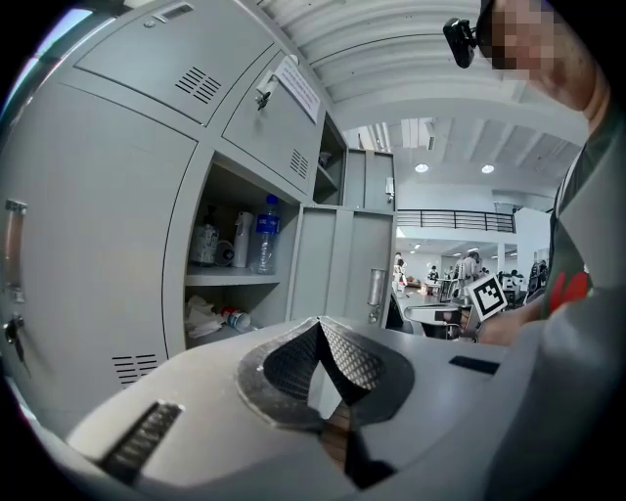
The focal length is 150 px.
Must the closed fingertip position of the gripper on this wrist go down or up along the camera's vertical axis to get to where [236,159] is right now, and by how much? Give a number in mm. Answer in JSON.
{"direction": "up", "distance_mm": 213}

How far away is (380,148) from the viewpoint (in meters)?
4.109

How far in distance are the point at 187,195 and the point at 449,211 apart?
7.641 meters

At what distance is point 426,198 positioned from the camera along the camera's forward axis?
16.982 ft

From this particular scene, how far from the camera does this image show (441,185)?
4782 millimetres

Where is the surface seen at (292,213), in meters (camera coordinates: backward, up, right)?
(-0.427, 0.101, -0.065)

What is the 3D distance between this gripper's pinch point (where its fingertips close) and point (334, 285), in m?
0.259

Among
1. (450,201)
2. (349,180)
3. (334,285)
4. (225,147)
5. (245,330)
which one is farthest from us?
(450,201)

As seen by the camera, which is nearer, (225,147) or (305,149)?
(225,147)

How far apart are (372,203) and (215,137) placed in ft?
2.087

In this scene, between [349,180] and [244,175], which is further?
[349,180]

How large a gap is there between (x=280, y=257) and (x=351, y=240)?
21.1 cm

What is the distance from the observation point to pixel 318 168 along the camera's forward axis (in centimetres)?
57.2

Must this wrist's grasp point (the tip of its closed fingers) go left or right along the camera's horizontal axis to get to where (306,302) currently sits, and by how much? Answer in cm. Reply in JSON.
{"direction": "left", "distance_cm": 3.0}

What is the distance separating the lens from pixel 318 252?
0.385 metres

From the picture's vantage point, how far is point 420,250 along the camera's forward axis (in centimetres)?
566.6

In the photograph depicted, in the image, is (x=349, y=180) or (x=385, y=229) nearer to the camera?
(x=385, y=229)

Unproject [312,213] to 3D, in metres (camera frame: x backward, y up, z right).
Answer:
(-0.397, 0.094, -0.007)

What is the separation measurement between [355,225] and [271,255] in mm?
251

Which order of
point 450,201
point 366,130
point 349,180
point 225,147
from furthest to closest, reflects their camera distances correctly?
point 450,201, point 366,130, point 349,180, point 225,147

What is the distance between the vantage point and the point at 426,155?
12.678ft

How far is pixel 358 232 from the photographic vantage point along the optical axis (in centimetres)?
37.8

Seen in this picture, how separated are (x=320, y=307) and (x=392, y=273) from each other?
209 millimetres

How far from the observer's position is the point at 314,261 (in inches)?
15.13

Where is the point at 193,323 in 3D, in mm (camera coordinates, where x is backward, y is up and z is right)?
(-328, -217, -351)

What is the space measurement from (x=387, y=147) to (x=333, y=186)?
16.379 feet

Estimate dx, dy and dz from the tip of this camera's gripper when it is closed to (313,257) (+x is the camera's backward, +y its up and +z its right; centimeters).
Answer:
(-27.6, 2.8, -1.2)
